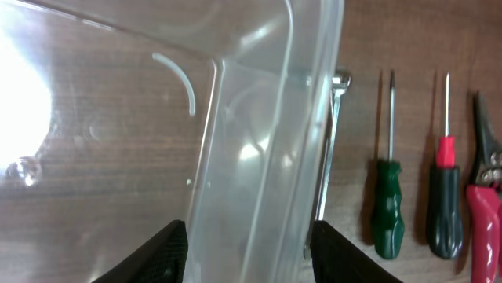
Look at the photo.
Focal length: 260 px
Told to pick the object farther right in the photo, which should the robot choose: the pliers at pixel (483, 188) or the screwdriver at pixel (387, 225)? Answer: The pliers.
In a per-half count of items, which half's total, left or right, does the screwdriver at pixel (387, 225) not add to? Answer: Left.
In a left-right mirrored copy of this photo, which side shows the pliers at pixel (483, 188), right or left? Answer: Left.
